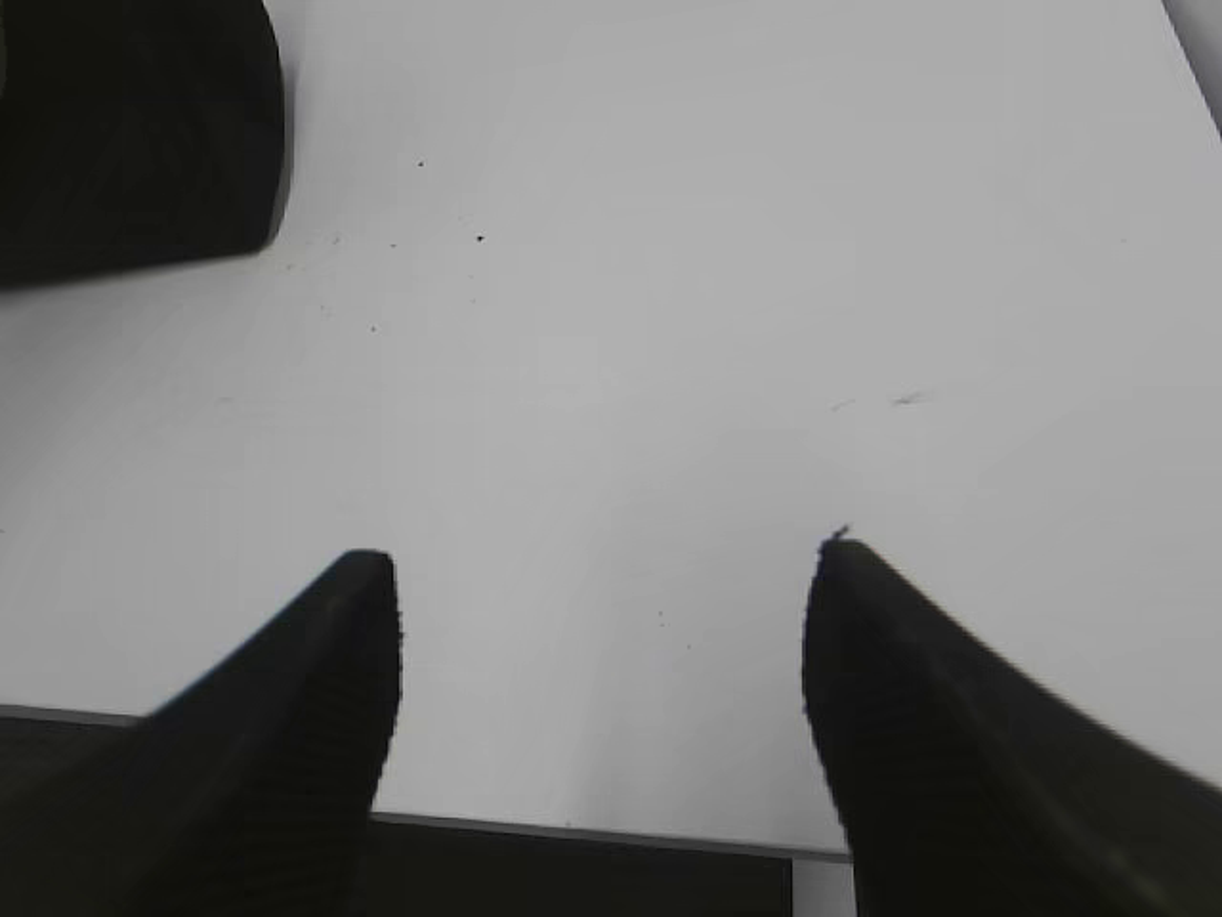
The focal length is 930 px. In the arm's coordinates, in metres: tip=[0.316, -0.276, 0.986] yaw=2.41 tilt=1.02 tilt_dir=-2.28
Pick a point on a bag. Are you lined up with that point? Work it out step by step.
Bag: at (136, 125)
Going straight down, the gripper lands at: (628, 882)
Offset right in the picture ≈ -0.199 m
Offset up in the picture ≈ 0.285 m
Picture right, in the arm's axes = (cos(yaw), sin(yaw)) = (cos(2.41), sin(2.41)) = (-0.744, 0.668)
Picture up, in the arm's axes = (-sin(yaw), cos(yaw)) = (-0.668, -0.744)
Move = offset right · picture right + offset up · picture up = -0.199 · (-0.744, 0.668) + 0.285 · (-0.668, -0.744) = (-0.042, -0.345) m
Goal = tip + move = (0.316, -0.276) + (-0.042, -0.345) = (0.274, -0.621) m
Distance to move = √((-0.042)² + (-0.345)²) = 0.348 m
Lined up (within 0.02 m)? 0.348 ≥ 0.02, so no
